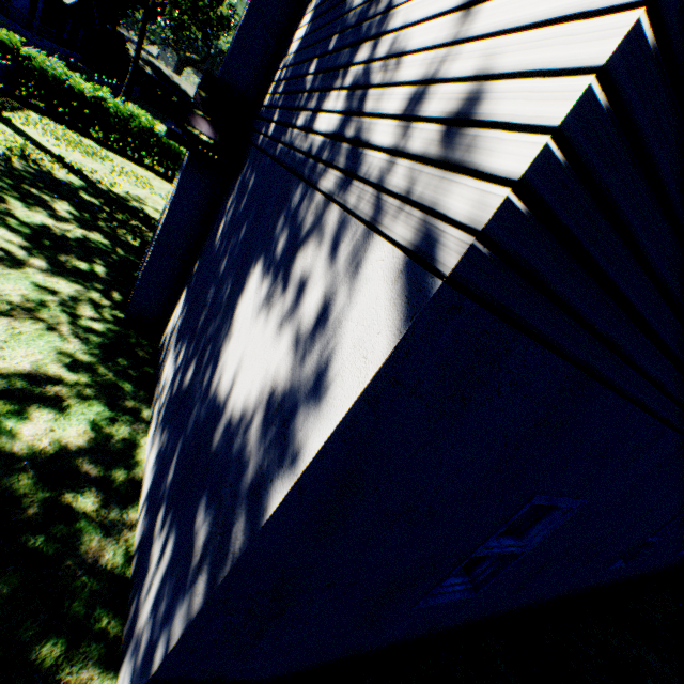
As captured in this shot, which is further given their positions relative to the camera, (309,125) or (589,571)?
(589,571)

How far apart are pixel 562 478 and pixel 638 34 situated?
105 inches

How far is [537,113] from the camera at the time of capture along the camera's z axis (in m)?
1.05

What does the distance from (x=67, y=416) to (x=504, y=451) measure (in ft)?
14.7

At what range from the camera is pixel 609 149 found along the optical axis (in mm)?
1080

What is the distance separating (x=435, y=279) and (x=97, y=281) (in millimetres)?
7143

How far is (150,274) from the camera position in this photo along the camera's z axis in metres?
5.59

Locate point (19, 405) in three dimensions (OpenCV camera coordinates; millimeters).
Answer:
(-3458, 682, 3670)

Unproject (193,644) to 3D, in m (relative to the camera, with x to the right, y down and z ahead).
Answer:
(-0.86, 1.76, 1.99)

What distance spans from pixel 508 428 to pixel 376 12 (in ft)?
9.56

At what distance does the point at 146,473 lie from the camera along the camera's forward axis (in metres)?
3.67

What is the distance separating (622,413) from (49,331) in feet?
21.1

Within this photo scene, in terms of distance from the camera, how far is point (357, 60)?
7.93ft

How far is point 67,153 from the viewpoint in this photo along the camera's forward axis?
11438 mm

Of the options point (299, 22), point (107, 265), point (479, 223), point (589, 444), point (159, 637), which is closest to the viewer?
point (479, 223)

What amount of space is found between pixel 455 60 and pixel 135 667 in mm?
3928

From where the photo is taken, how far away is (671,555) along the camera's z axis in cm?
844

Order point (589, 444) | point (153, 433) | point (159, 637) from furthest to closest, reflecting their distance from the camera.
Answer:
point (153, 433) > point (589, 444) > point (159, 637)

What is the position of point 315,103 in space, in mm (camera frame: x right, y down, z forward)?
(-222, -2024, 2898)

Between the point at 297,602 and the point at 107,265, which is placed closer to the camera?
the point at 297,602

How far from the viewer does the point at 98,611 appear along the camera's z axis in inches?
106

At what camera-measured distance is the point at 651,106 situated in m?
1.05

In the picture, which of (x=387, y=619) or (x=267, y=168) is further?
(x=267, y=168)
